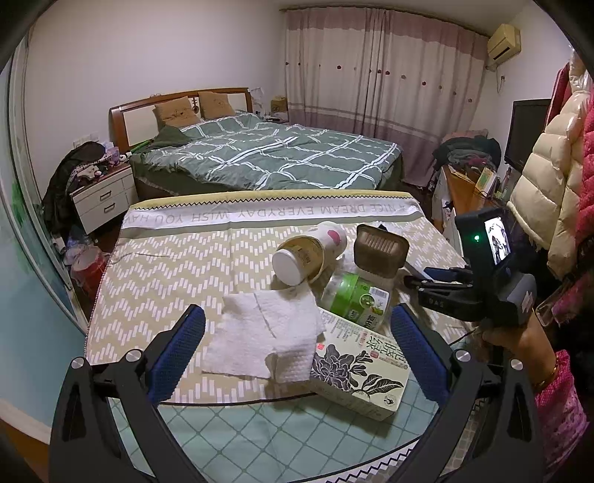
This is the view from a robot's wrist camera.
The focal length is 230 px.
Does the photo show a flower-printed tea box?
yep
Give the pixel coordinates of a tipped paper cup. If something is missing from the image, reply 'skip'.
(304, 256)
Please tell me the depth of the spot at pixel (185, 68) as seen from the camera. Reply in plain English.
Maybe 1.75 m.
Let me know the depth of the spot at pixel (384, 133). Reply in plain English.
2.65 m from the camera.
Do you have the bed in sight?
yep
Where in the image can you see the green label? If something is missing from the image, reply 'skip'.
(356, 297)
